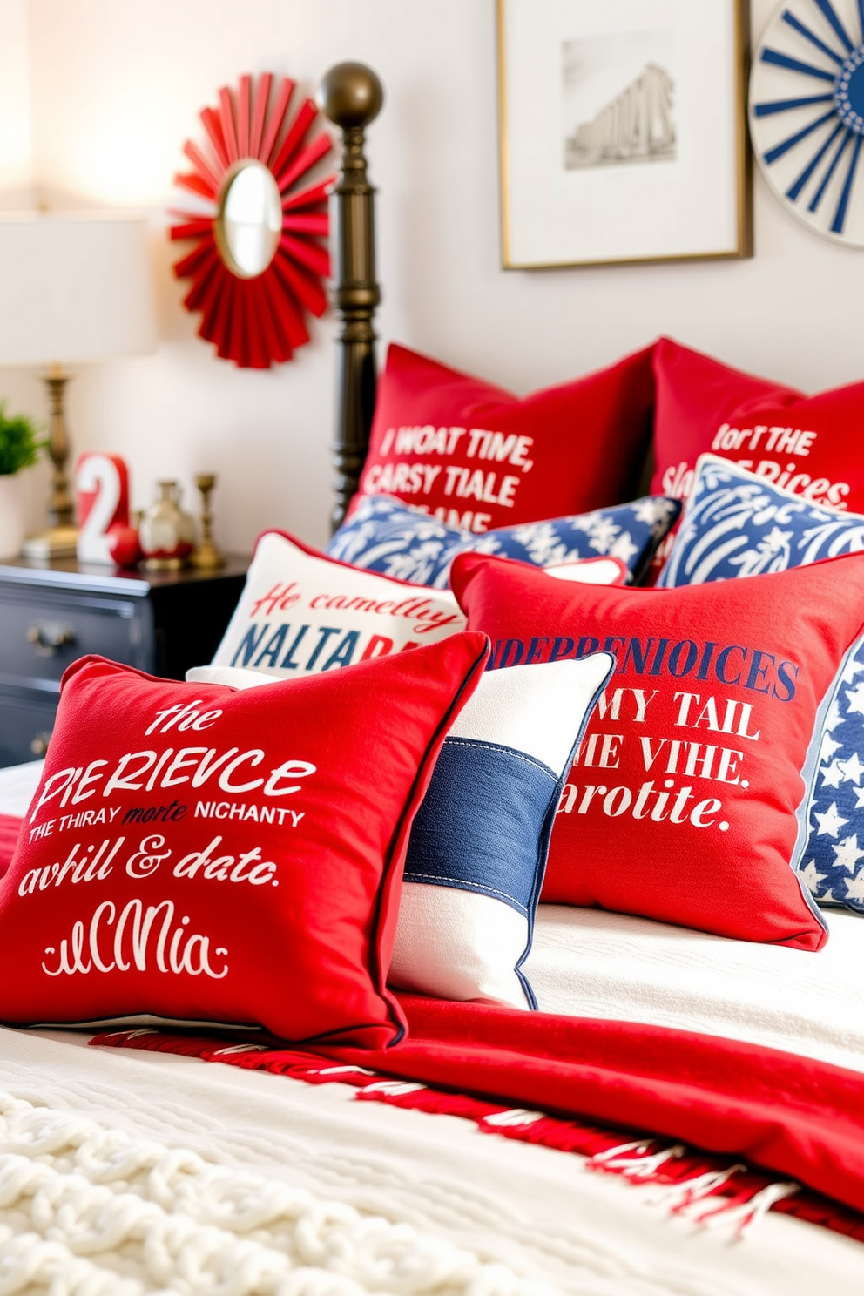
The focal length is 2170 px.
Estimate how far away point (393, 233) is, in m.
3.787
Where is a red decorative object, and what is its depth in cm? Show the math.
Position in the image: (300, 244)
Edges: (255, 368), (260, 76)
Size in pixels = √((260 - 255)² + (368 - 76)²) = 292 px
Real size ≈ 53.0 cm
Distance from the camera = focal length × real size / size in pixels = 2170 × 53.0 / 292 = 393.9 cm
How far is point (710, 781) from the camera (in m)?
2.599
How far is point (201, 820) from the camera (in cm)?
239.6
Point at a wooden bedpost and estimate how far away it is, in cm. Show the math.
Position in the image: (353, 270)
Edges: (333, 526), (353, 64)
Size in pixels = √((353 - 333)² + (526 - 64)²) = 462 px
Real size ≈ 77.6 cm
Distance from the camera = focal length × real size / size in pixels = 2170 × 77.6 / 462 = 364.5 cm
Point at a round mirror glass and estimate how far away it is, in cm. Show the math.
Position in the image: (250, 220)
Edges: (245, 278), (254, 162)
Size in pixels = √((254 - 245)² + (278 - 162)²) = 116 px
Real size ≈ 20.9 cm
Distance from the camera = focal length × real size / size in pixels = 2170 × 20.9 / 116 = 391.0 cm
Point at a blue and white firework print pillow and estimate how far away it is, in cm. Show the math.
Position in the image: (526, 542)
Edges: (327, 547), (669, 529)
Size in pixels = √((669 - 327)² + (547 - 529)²) = 342 px
Real size ≈ 49.0 cm
Distance from the camera = focal length × real size / size in pixels = 2170 × 49.0 / 342 = 310.9 cm
